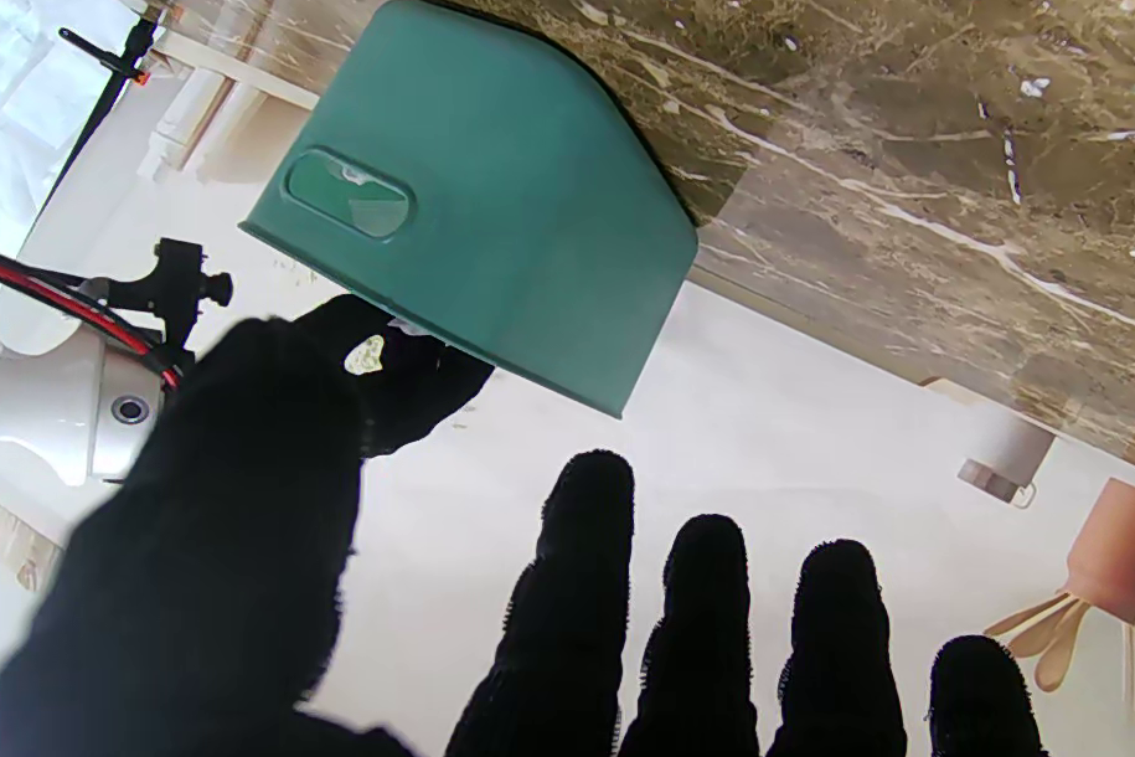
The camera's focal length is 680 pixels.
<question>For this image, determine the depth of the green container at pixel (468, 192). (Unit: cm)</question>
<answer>30.6 cm</answer>
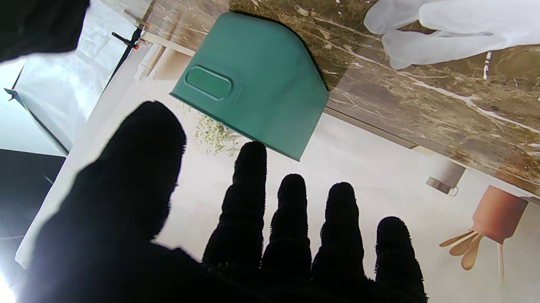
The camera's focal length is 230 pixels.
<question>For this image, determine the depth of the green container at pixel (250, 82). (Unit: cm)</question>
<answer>27.5 cm</answer>
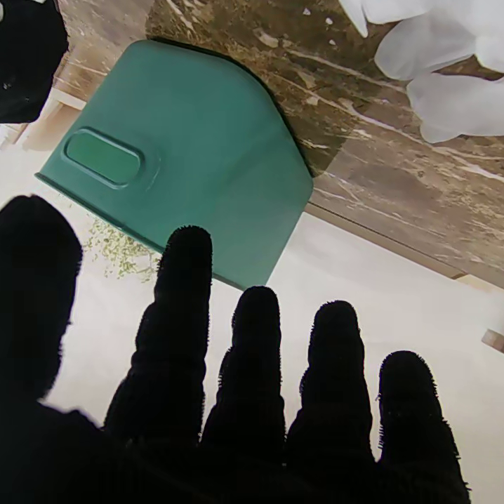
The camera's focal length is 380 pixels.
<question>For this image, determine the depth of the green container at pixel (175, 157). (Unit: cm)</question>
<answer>26.3 cm</answer>
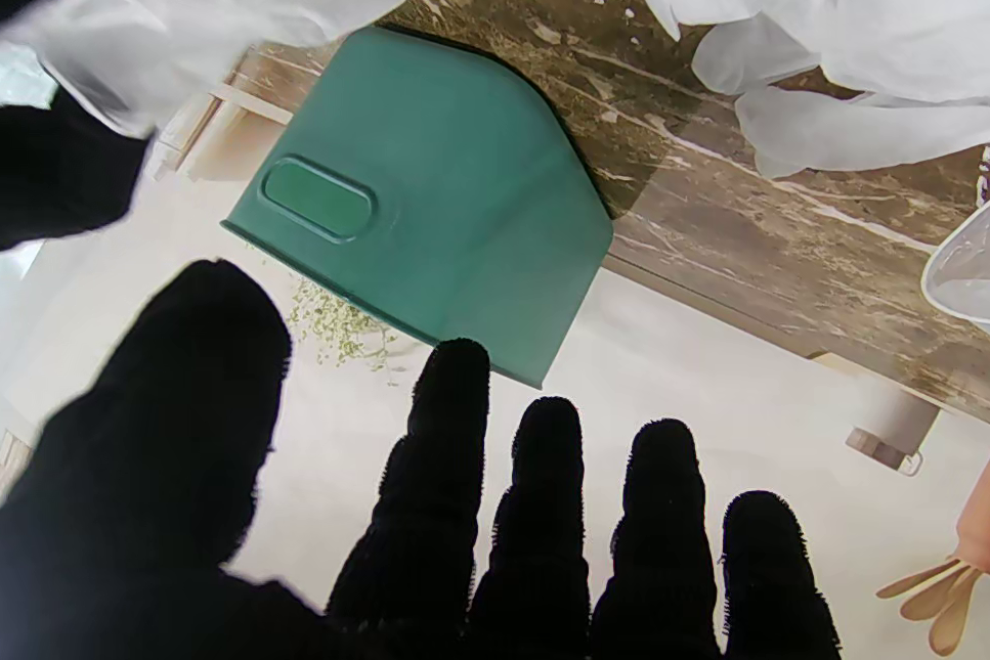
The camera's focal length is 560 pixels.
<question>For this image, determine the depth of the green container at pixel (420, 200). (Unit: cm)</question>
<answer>27.6 cm</answer>
